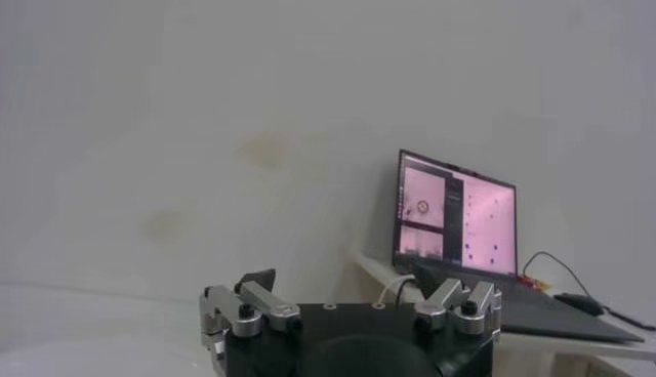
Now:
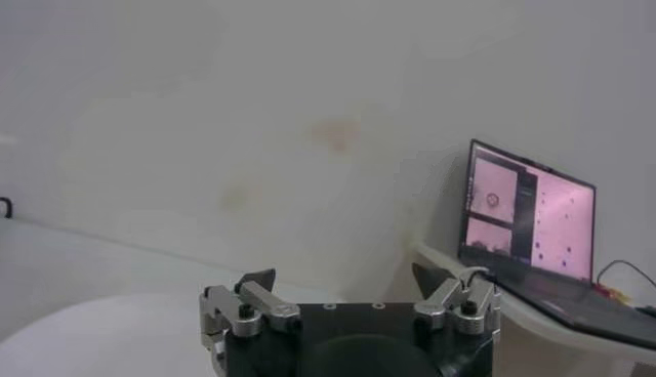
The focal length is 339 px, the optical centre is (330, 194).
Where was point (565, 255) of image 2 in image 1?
[492, 253]
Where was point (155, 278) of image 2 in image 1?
[69, 321]
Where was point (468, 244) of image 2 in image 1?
[402, 252]
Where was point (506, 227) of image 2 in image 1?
[437, 232]
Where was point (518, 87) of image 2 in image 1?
[439, 98]
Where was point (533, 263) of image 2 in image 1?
[464, 264]
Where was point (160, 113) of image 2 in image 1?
[69, 140]
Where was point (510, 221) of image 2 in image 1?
[441, 226]
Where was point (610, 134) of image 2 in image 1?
[524, 138]
